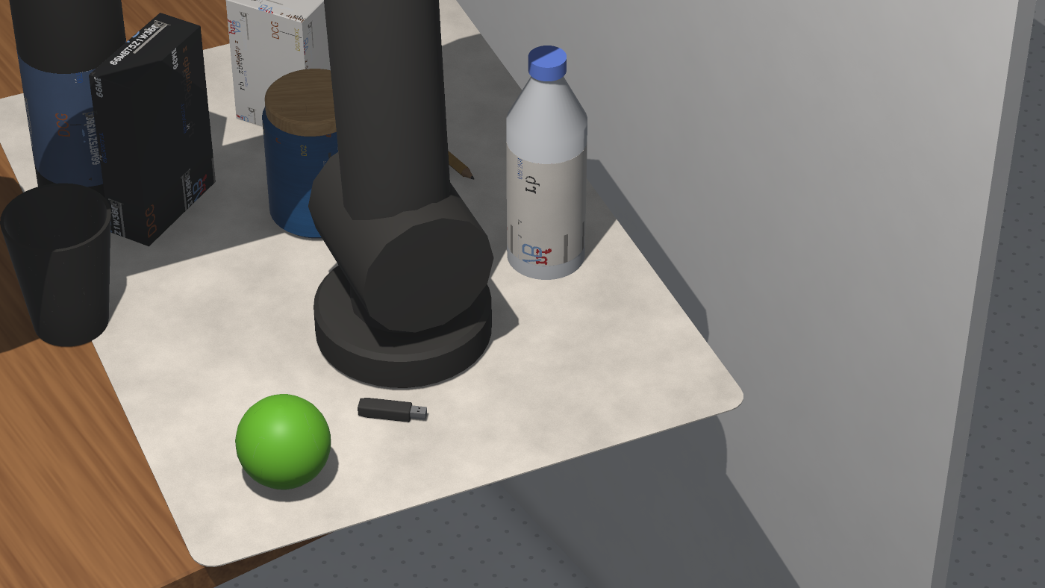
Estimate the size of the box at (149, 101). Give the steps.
True span ≈ 17.4 cm
Edges: (142, 29), (162, 233)
Span in pixels = √((162 − 142)² + (233 − 29)²) = 205 px
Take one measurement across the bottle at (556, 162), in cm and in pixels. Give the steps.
True span ≈ 6.3 cm
Edges: (507, 162), (586, 162)
Span in pixels = 586 − 507 = 79 px
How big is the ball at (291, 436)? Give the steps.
True span ≈ 7.0 cm
Edges: (240, 463), (325, 420)
Span in pixels = √((325 − 240)² + (463 − 420)²) = 95 px
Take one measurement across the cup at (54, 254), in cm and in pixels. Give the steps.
True span ≈ 12.7 cm
Edges: (53, 344), (56, 183)
Span in pixels = √((56 − 53)² + (344 − 183)²) = 161 px
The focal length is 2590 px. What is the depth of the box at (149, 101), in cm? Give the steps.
Distance = focal length × true span ÷ span in pixels = 2590 × 17.4 ÷ 205 = 219.8 cm
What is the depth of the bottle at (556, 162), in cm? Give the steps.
Distance = focal length × true span ÷ span in pixels = 2590 × 6.3 ÷ 79 = 206.5 cm
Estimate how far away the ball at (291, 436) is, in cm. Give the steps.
Distance = focal length × true span ÷ span in pixels = 2590 × 7.0 ÷ 95 = 190.8 cm
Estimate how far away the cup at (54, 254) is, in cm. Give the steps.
Distance = focal length × true span ÷ span in pixels = 2590 × 12.7 ÷ 161 = 204.3 cm
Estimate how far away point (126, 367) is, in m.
2.038
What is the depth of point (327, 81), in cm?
212.1
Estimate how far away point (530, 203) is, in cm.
207.0
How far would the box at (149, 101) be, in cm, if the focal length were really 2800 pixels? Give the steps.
Distance = focal length × true span ÷ span in pixels = 2800 × 17.4 ÷ 205 = 237.7 cm
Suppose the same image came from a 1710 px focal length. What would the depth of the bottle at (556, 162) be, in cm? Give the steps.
Distance = focal length × true span ÷ span in pixels = 1710 × 6.3 ÷ 79 = 136.4 cm
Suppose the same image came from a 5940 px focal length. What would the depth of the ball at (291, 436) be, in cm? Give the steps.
Distance = focal length × true span ÷ span in pixels = 5940 × 7.0 ÷ 95 = 437.7 cm
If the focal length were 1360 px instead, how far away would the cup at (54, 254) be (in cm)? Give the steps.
Distance = focal length × true span ÷ span in pixels = 1360 × 12.7 ÷ 161 = 107.3 cm
